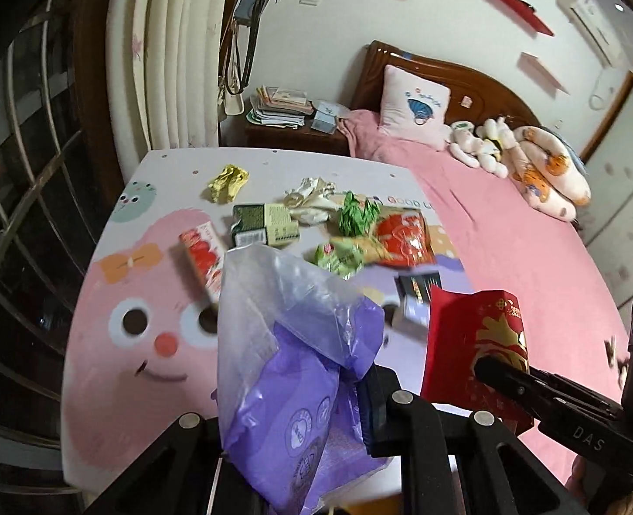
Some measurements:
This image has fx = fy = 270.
d_depth(the point at column 519, row 282, the point at column 154, row 283) ... 40.6 cm
dist the point at column 450, row 365 to the point at column 142, row 367 ... 32.4 cm
further back: the point at column 214, row 357 or the point at column 427, row 422 ... The point at column 214, row 357
straight-line distance the point at column 214, row 357 to the point at column 521, row 234 ... 127.0 cm
